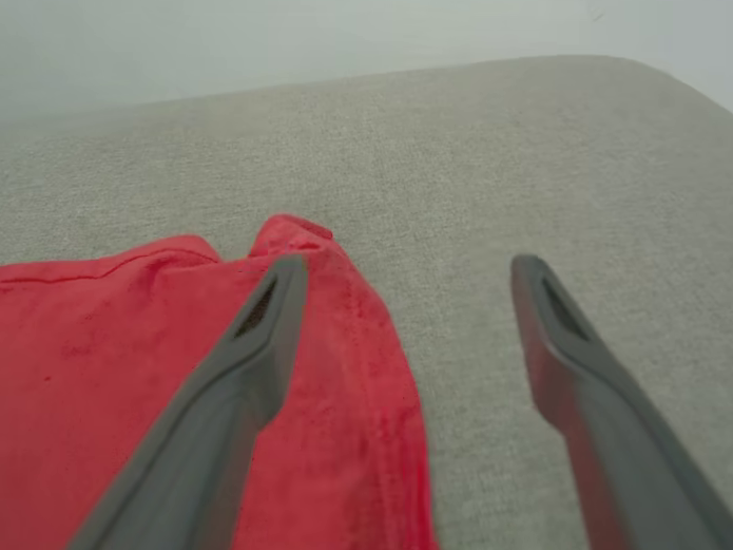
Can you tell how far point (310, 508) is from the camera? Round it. The depth is 0.16 m.
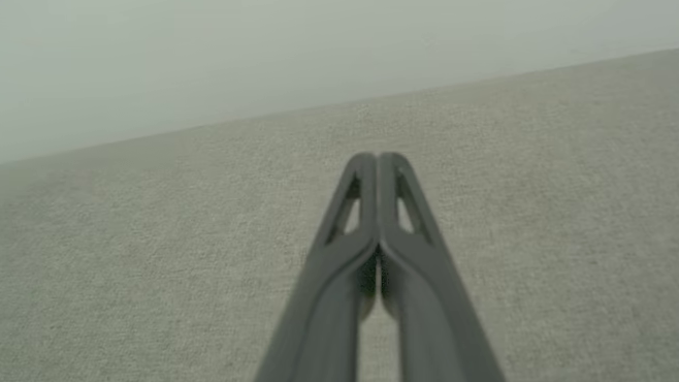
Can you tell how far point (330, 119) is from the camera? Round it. The depth is 0.47 m.
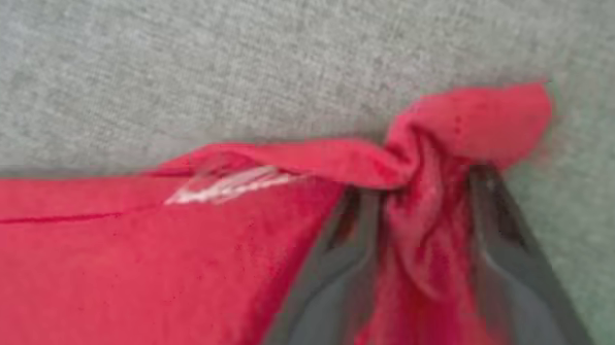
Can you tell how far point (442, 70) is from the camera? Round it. The depth is 0.09 m.
